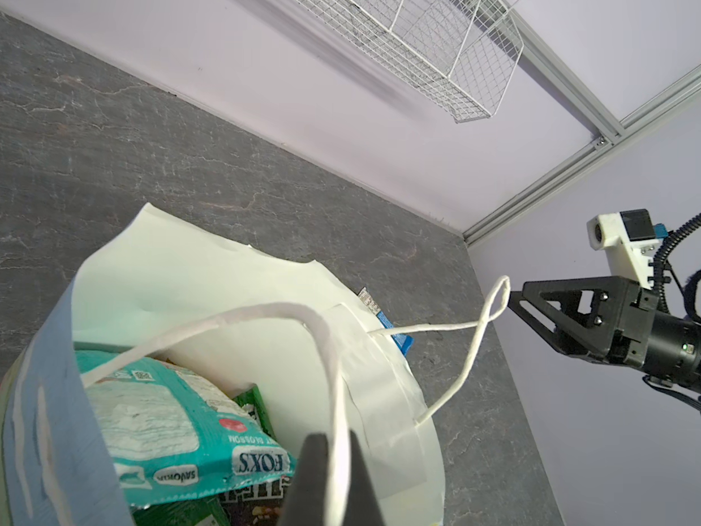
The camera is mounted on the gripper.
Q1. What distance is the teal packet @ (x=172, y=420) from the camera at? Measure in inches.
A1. 8.1 in from the camera.

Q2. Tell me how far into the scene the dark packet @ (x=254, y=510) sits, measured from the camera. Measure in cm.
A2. 25.2 cm, roughly.

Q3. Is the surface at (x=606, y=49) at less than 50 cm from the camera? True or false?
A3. False

